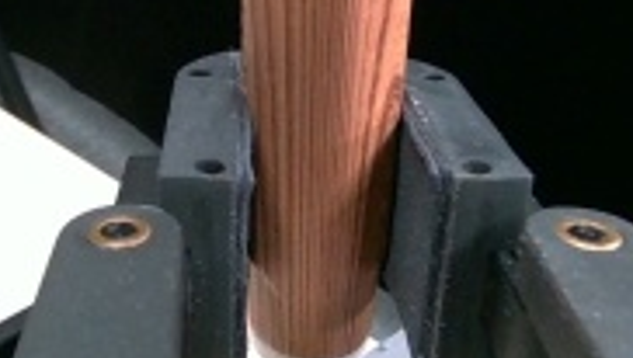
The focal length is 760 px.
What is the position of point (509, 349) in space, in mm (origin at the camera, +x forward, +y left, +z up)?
(83, -20, -18)

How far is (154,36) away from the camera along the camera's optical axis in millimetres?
1465

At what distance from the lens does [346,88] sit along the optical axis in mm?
91

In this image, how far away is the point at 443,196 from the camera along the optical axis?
8.7cm

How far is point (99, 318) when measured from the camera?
64mm

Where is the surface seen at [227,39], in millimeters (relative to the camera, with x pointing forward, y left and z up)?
(1400, 169, 263)

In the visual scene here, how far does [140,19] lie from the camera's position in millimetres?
1460

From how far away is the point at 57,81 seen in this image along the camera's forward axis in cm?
167.1

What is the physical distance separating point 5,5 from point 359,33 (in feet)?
5.565

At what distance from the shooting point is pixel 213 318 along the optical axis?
0.284ft

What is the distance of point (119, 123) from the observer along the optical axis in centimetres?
166.9

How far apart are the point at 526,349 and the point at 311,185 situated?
3.2 centimetres

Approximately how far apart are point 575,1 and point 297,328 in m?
1.050

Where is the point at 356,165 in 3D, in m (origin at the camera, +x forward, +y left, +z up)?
(0.096, -0.005, 0.002)

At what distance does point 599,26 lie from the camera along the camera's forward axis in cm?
105.8
